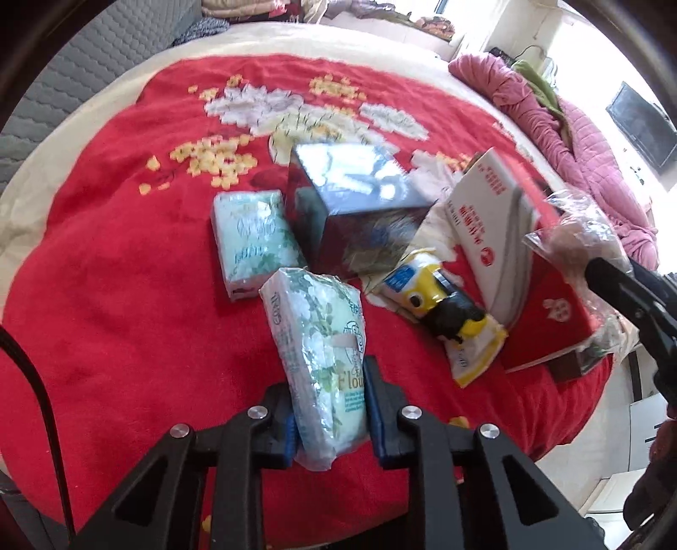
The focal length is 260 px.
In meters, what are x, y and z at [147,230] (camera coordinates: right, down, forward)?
(-0.145, -0.050, 0.156)

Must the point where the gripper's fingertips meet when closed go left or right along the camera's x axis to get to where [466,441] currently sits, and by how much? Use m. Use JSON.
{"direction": "right", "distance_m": 0.042}

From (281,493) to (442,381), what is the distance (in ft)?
0.421

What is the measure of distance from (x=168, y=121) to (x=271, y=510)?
16.20 inches

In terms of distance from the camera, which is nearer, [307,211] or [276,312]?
[276,312]

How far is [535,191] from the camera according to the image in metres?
0.166

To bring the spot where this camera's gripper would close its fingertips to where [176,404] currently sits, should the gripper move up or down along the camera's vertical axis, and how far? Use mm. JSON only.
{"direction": "down", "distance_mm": 28}

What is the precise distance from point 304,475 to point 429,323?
0.423 feet

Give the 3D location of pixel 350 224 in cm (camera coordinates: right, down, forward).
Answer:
(0.8, -4.0, 14.0)

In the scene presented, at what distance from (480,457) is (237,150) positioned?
0.292 meters

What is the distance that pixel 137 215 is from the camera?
0.522ft

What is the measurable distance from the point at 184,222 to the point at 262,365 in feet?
0.403

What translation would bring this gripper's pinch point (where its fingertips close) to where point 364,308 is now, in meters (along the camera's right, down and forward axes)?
(0.021, -0.026, 0.053)

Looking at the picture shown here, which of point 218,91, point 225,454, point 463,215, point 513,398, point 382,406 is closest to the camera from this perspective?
point 225,454

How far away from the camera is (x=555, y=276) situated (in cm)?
13.5

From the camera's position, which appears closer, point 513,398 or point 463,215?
point 513,398

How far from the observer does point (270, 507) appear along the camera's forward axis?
10.8 centimetres

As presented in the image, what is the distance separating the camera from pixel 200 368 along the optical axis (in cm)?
13.4

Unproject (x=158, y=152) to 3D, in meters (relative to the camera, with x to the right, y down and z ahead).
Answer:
(-0.182, -0.148, 0.190)

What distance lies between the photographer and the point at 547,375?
0.187 meters

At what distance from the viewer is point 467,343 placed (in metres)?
0.163

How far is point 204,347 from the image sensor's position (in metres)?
0.139

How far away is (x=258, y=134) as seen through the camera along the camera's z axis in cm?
24.8

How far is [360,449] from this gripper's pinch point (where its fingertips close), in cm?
5.8

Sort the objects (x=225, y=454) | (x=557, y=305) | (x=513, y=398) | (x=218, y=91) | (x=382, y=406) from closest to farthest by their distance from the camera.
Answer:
1. (x=225, y=454)
2. (x=382, y=406)
3. (x=557, y=305)
4. (x=513, y=398)
5. (x=218, y=91)

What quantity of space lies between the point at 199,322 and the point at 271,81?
1.353 feet

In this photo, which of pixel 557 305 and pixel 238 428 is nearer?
pixel 238 428
